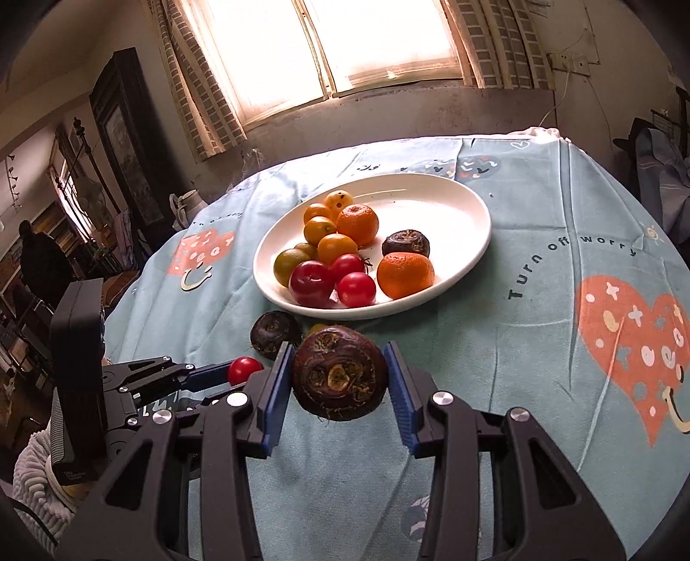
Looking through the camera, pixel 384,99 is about 86.1 centimetres away.
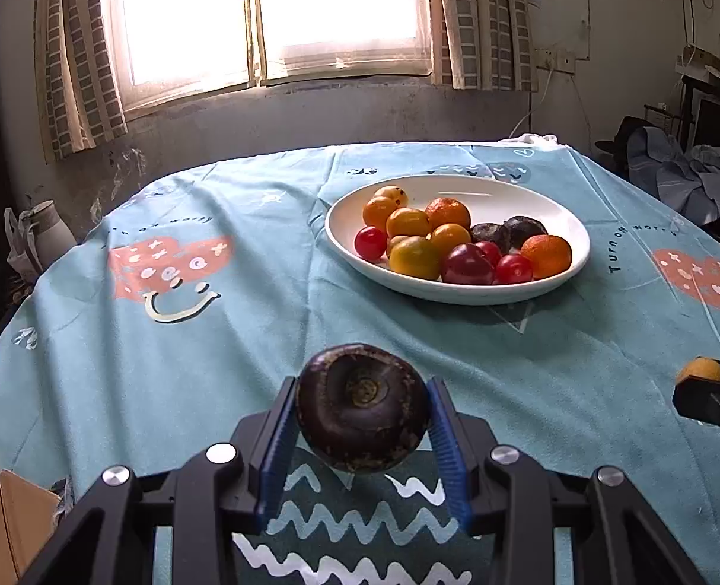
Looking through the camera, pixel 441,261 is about 26.9 centimetres away.
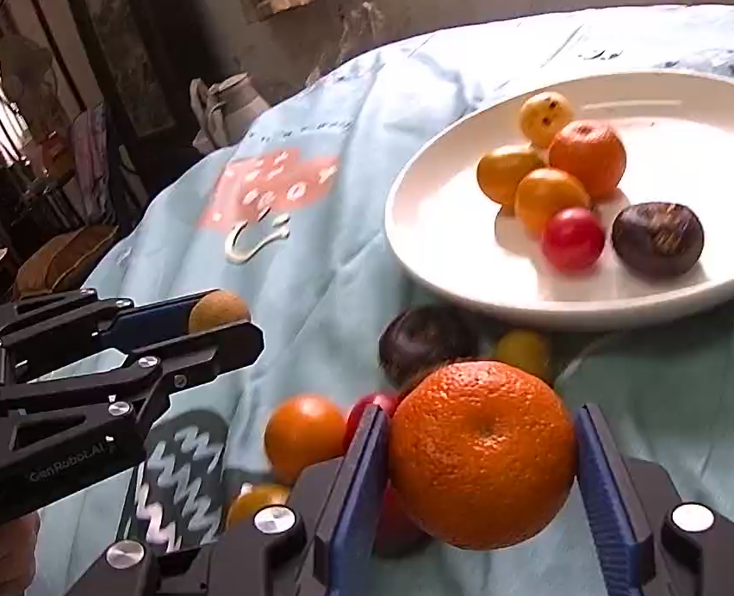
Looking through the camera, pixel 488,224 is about 30.4 centimetres away.
